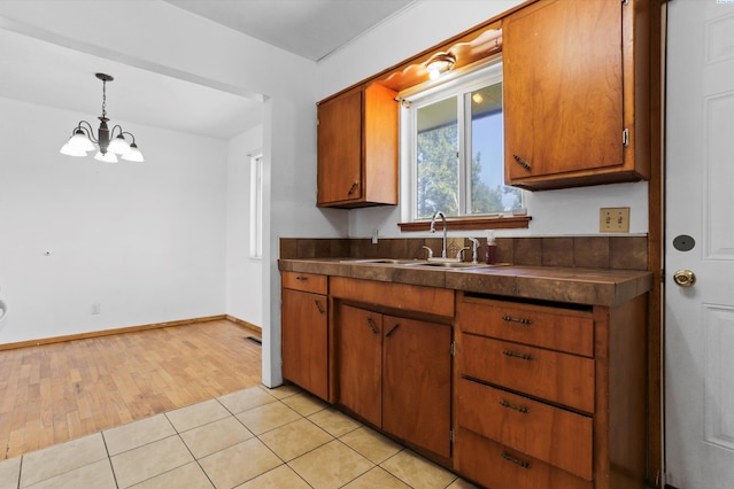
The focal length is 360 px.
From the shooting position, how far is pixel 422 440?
167 centimetres

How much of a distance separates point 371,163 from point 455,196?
1.99ft

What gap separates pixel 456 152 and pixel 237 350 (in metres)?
2.74

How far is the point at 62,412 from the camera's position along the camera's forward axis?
88.7 inches

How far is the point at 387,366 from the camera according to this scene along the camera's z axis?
5.99 feet

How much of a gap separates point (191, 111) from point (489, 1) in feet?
10.6

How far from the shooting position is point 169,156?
14.9ft

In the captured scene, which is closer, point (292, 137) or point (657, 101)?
point (657, 101)

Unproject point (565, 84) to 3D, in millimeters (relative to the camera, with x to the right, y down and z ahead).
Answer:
(832, -671, 1526)

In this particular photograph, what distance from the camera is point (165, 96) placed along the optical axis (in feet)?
11.4

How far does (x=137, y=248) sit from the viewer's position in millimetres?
4355

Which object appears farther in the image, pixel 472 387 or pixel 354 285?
pixel 354 285

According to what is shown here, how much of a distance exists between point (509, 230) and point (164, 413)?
2311 millimetres

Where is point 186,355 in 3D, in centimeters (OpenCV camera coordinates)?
(-169, 104, 340)

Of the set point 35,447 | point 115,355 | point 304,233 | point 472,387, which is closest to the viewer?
point 472,387

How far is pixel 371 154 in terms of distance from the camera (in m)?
2.49

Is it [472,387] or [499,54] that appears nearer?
[472,387]

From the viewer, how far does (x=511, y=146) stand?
67.1 inches

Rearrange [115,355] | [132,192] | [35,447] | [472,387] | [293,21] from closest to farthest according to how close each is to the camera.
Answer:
[472,387], [35,447], [293,21], [115,355], [132,192]

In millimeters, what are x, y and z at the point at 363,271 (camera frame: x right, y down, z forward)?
(-18, 142, 1910)

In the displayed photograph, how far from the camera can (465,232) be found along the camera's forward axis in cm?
219

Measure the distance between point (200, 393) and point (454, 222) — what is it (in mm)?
2086

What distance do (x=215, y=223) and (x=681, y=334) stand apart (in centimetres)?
485
